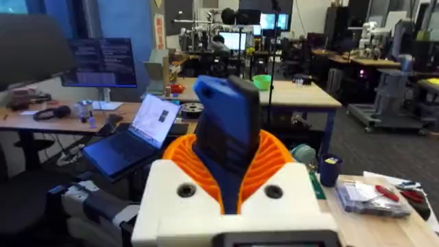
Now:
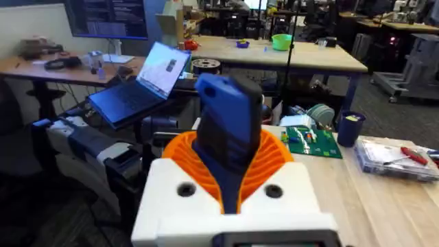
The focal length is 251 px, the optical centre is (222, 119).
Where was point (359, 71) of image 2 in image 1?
[334, 107]
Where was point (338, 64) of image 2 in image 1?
[314, 102]
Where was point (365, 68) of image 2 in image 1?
[339, 104]
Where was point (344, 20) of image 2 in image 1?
[317, 57]
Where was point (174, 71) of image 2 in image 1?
[166, 122]
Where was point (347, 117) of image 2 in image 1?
[326, 160]
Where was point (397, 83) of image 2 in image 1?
[370, 114]
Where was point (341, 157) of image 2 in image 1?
[324, 198]
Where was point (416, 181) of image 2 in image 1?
[391, 217]
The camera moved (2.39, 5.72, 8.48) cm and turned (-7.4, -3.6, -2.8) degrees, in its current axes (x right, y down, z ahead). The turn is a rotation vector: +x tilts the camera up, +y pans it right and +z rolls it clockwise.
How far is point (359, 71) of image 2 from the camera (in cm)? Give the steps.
Match in image 1: (334, 107)
Lens distortion: small
With the camera's turn undone = (334, 107) rotated by (7.4, 3.6, 2.8) degrees = (356, 79)
Shift in y = 79 - 71 = 8 px, too small to triangulate
Estimated depth ≈ 201.5 cm
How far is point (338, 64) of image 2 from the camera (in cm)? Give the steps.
Match in image 1: (314, 102)
Lens distortion: small
With the camera's turn undone = (314, 102) rotated by (7.4, 3.6, 2.8) degrees = (336, 73)
Shift in y = 73 - 64 = 9 px, too small to triangulate
Estimated depth ≈ 206.7 cm
